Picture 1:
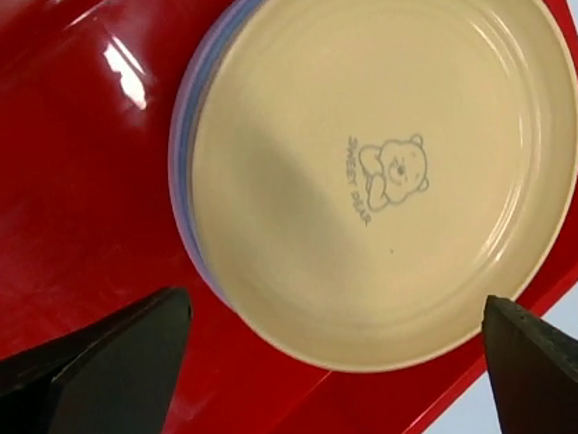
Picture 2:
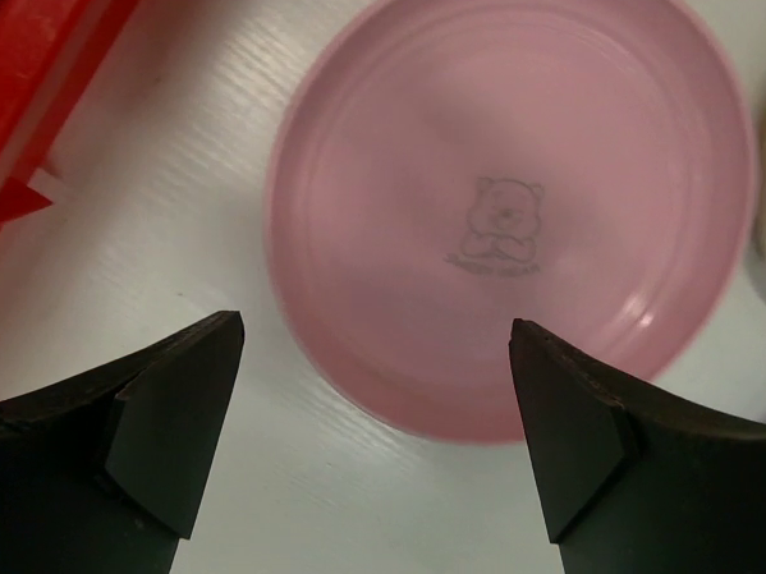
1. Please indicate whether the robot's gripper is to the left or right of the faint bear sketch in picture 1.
left
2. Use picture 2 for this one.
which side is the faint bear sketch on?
right
